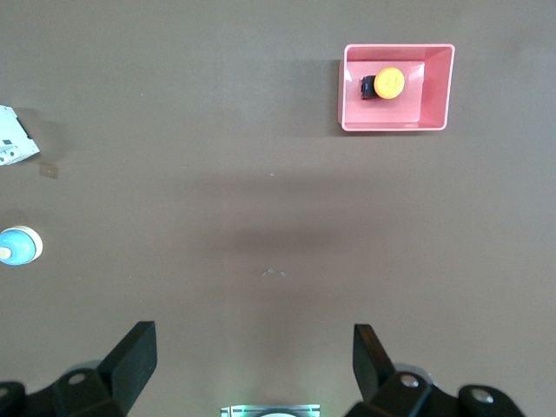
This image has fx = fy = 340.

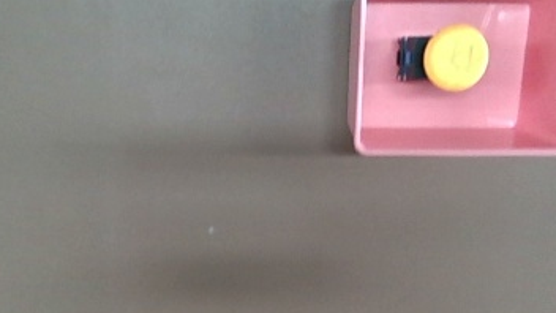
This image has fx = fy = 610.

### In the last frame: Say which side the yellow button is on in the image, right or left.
right

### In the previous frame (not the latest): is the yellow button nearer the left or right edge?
right

